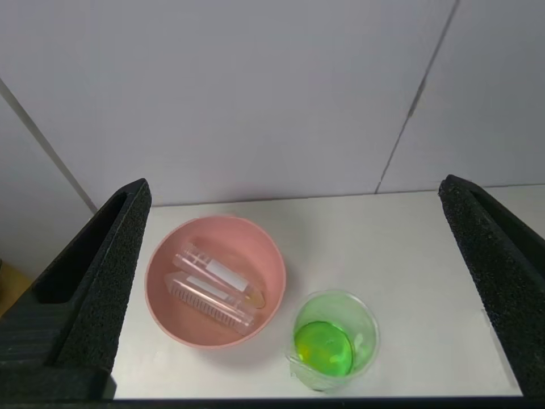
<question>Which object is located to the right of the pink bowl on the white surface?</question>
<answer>A clear container with green liquid.</answer>
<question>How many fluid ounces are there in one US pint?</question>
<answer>16 fluid ounces.</answer>
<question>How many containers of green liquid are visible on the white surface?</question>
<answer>There is one container of green liquid.</answer>
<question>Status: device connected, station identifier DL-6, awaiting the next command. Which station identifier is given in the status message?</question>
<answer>The station identifier given is DL-6.</answer>
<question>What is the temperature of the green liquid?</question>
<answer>Cannot be determined from the photo.</answer>
<question>Pick the nearer of the pink bowl at column 158, row 317 and the spot at column 439, row 340.</question>
<answer>The pink bowl at column 158, row 317.</answer>
